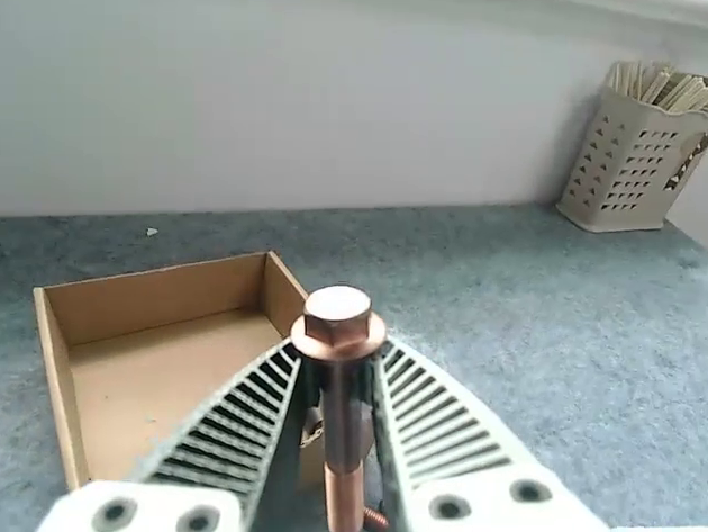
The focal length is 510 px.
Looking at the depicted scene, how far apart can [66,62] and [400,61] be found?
27.4cm

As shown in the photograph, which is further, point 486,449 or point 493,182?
point 493,182

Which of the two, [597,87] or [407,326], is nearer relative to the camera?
[407,326]

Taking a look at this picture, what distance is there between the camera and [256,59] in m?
0.421

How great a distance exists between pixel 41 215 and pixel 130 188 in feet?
0.246

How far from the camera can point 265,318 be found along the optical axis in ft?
1.251

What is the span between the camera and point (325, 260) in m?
0.462

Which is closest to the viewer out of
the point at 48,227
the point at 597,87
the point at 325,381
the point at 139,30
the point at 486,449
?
the point at 486,449

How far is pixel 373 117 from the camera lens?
1.624 feet

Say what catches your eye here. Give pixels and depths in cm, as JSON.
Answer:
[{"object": "bolt", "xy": [336, 323], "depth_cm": 10.8}]

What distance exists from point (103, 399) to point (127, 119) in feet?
0.755

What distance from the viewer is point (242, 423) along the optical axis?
0.313ft

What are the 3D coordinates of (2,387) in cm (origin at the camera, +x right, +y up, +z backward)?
(-20.3, -7.0, -29.5)

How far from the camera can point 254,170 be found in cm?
48.1

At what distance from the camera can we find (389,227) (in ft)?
1.754

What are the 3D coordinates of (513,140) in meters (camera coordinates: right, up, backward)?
(0.182, 0.144, -0.581)

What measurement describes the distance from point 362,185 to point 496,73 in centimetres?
17.6

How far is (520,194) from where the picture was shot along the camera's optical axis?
0.640m
